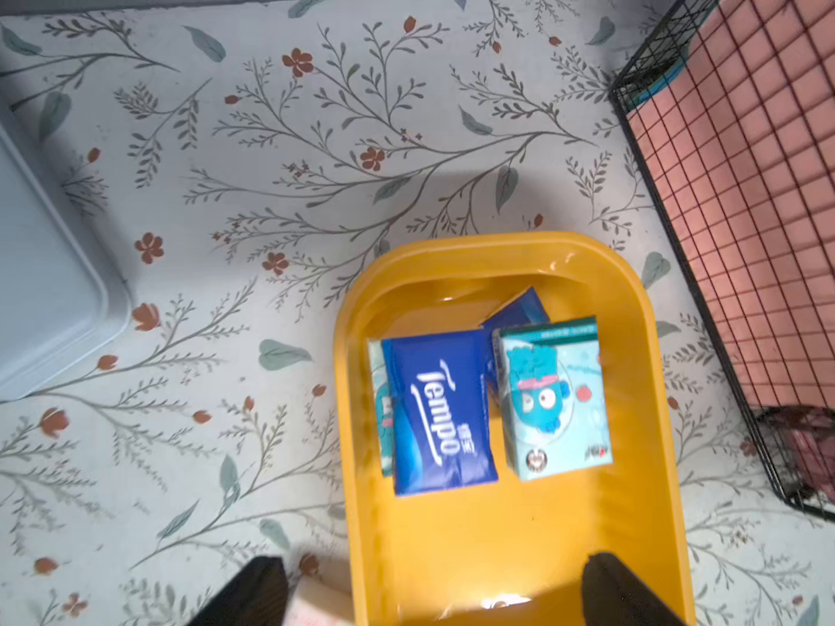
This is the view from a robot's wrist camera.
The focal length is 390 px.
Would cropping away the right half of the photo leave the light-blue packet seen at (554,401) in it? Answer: no
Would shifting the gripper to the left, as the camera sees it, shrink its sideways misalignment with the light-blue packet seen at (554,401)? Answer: no
